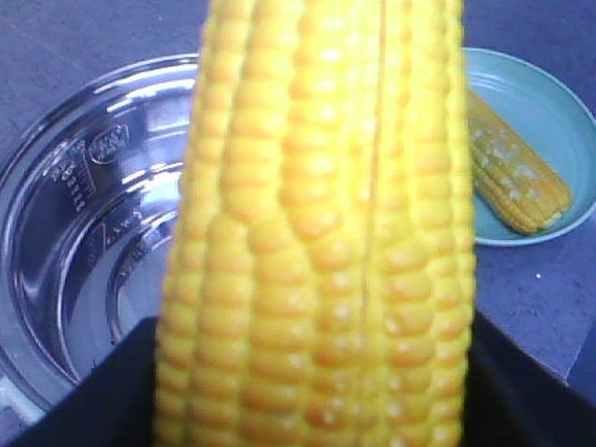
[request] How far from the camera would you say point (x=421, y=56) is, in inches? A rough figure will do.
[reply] 4 inches
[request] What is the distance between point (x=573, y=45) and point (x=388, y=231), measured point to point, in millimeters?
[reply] 630 millimeters
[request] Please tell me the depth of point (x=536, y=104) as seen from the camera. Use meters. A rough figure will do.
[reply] 0.59 meters
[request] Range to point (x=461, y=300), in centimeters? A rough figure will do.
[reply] 10 centimeters
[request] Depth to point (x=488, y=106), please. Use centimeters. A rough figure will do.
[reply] 55 centimeters
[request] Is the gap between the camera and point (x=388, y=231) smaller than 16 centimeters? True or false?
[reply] true
